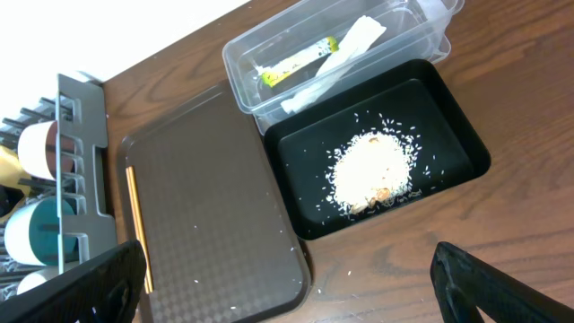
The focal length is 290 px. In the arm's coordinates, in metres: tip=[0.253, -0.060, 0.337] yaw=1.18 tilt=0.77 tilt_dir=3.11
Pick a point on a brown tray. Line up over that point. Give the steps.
Brown tray: at (228, 274)
Where the gripper would land: (364, 250)
Gap right in the image ~ -0.212 m
Gap up in the image ~ -0.040 m
Image right, in the arm's axes = (cos(yaw), sin(yaw)) = (cos(1.18), sin(1.18)) = (0.381, 0.925)
Image up, in the arm's axes = (-sin(yaw), cos(yaw)) = (-0.925, 0.381)
Move = gap right * image right + gap up * image up = -0.212 * (0.381, 0.925) + (-0.040) * (-0.925, 0.381) = (-0.044, -0.211) m
Goal = tip + move = (0.253, -0.060) + (-0.044, -0.211) = (0.209, -0.271) m
Length of the move = sqrt((-0.044)**2 + (-0.211)**2) = 0.216 m
Lined up before the move (within 0.02 m)? 0.216 >= 0.02, so no
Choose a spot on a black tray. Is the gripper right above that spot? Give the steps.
Black tray: at (405, 94)
Where the gripper would land: (364, 250)
Gap right in the image ~ 0.079 m
Gap up in the image ~ 0.229 m
Image right, in the arm's axes = (cos(yaw), sin(yaw)) = (cos(1.18), sin(1.18)) = (0.381, 0.925)
Image up, in the arm's axes = (-sin(yaw), cos(yaw)) = (-0.925, 0.381)
Move = gap right * image right + gap up * image up = 0.079 * (0.381, 0.925) + 0.229 * (-0.925, 0.381) = (-0.182, 0.160) m
Goal = tip + move = (0.253, -0.060) + (-0.182, 0.160) = (0.071, 0.100) m
Length of the move = sqrt((-0.182)**2 + 0.160**2) = 0.242 m
Lined up (within 0.02 m)? 0.242 >= 0.02, so no
